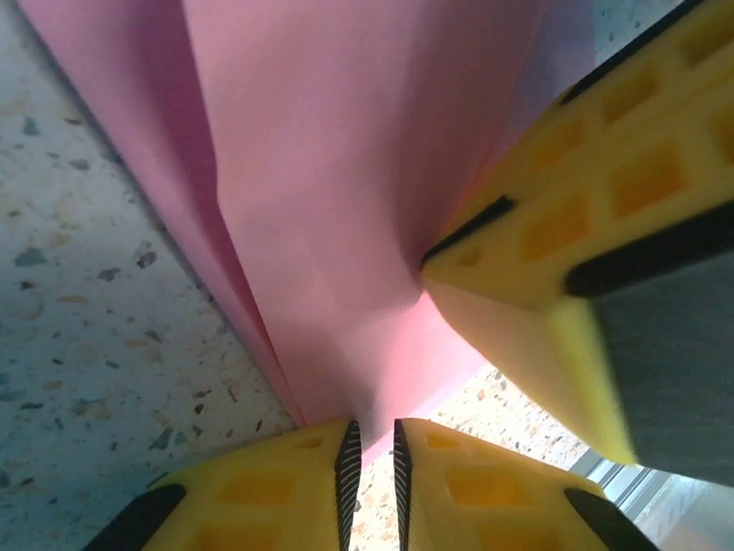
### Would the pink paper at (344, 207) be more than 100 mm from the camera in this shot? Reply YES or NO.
NO

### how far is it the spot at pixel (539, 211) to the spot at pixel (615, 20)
That's roughly 67 mm.

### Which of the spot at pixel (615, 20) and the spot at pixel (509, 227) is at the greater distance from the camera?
The spot at pixel (615, 20) is more distant.

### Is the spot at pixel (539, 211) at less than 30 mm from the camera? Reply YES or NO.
NO

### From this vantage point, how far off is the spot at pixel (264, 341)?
Roughly 74 mm from the viewpoint.

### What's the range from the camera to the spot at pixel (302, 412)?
The camera is 83 mm from the spot at pixel (302, 412).

